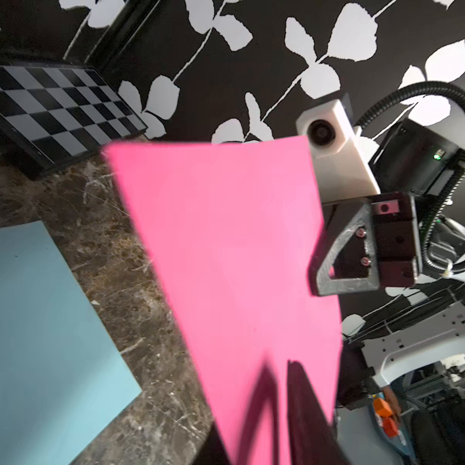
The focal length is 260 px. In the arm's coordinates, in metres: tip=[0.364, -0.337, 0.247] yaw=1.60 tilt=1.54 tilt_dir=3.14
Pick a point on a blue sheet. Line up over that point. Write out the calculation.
Blue sheet: pixel (17, 380)
Going straight down, the gripper lands at: (265, 373)
Error right in the picture ≈ -0.051 m
Error up in the picture ≈ 0.070 m (measured in the arm's xy plane; from this camera angle, the point appears below the landing spot)
Picture right, in the arm's axes = (cos(yaw), sin(yaw)) = (cos(1.60), sin(1.60)) = (-0.029, 1.000)
Picture up, in the arm's axes = (-sin(yaw), cos(yaw)) = (-1.000, -0.029)
Move = error right × picture right + error up × picture up = -0.051 × (-0.029, 1.000) + 0.070 × (-1.000, -0.029) = (-0.069, -0.053) m
Target = tip + move = (0.364, -0.337) + (-0.069, -0.053) = (0.295, -0.390) m
Length of the move = √((-0.069)² + (-0.053)²) = 0.087 m
Lined up already (within 0.02 m)? 0.087 ≥ 0.02, so no
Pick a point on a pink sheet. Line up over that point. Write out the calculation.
Pink sheet: pixel (224, 207)
Going straight down, the gripper lands at: (265, 373)
Error right in the picture ≈ -0.052 m
Error up in the picture ≈ 0.007 m
Picture right, in the arm's axes = (cos(yaw), sin(yaw)) = (cos(1.60), sin(1.60)) = (-0.029, 1.000)
Picture up, in the arm's axes = (-sin(yaw), cos(yaw)) = (-1.000, -0.029)
Move = error right × picture right + error up × picture up = -0.052 × (-0.029, 1.000) + 0.007 × (-1.000, -0.029) = (-0.005, -0.052) m
Target = tip + move = (0.364, -0.337) + (-0.005, -0.052) = (0.359, -0.389) m
Length of the move = √((-0.005)² + (-0.052)²) = 0.052 m
Lined up already (within 0.02 m)? 0.052 ≥ 0.02, so no
